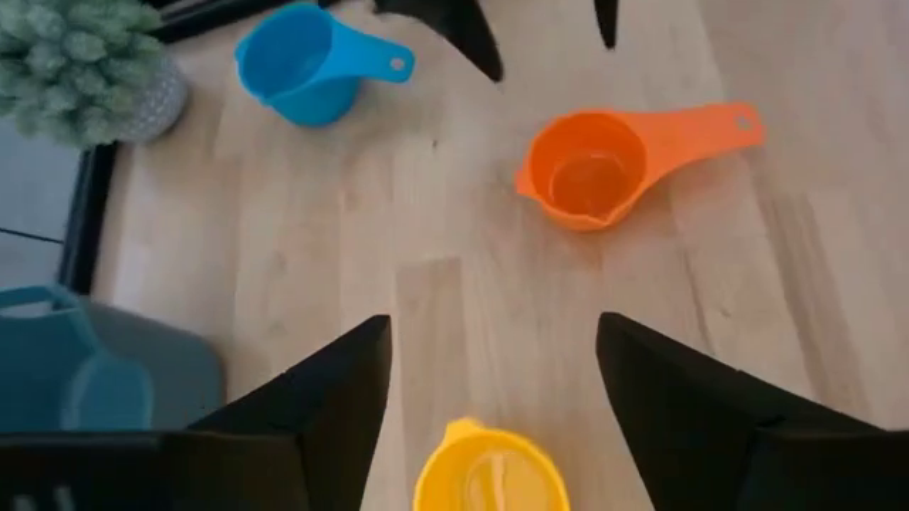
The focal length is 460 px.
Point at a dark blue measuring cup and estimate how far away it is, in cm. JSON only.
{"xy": [307, 57], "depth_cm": 38.5}
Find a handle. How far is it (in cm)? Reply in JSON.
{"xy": [686, 135], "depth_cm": 26.0}
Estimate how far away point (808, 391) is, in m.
0.24
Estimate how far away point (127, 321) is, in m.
0.28
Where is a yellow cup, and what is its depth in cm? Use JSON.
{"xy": [490, 473], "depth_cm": 26.6}
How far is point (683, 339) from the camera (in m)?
0.26
